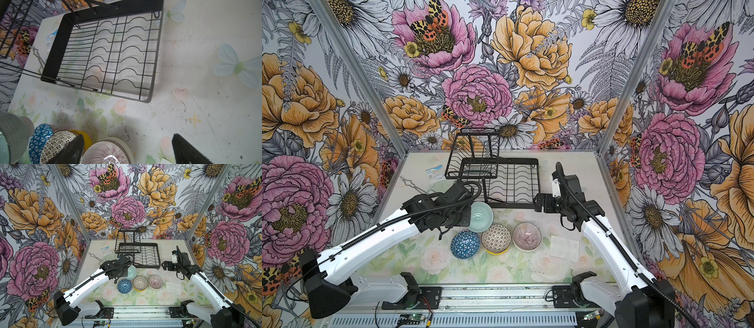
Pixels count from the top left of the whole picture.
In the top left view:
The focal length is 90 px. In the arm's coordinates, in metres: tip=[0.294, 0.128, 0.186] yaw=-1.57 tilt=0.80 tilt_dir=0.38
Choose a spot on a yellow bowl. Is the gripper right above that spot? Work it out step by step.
Yellow bowl: pixel (86, 136)
Going straight down, the gripper lands at: (149, 123)
Gap right in the image ≈ -0.172 m
Gap up in the image ≈ -0.036 m
Image right, in the arm's axes = (cos(yaw), sin(yaw)) = (cos(-1.57), sin(-1.57)) = (0.001, -1.000)
Image up, in the arm's axes = (-sin(yaw), cos(yaw)) = (1.000, 0.001)
Move = gap right × image right + gap up × image up = -0.172 × (0.001, -1.000) + (-0.036) × (1.000, 0.001) = (-0.036, 0.172) m
New position = tip + move = (0.294, 0.128) + (-0.036, 0.172) = (0.258, 0.300) m
Distance to move = √((-0.036)² + 0.172²) = 0.176 m
Lined up (within 0.02 m)? 0.176 ≥ 0.02, so no
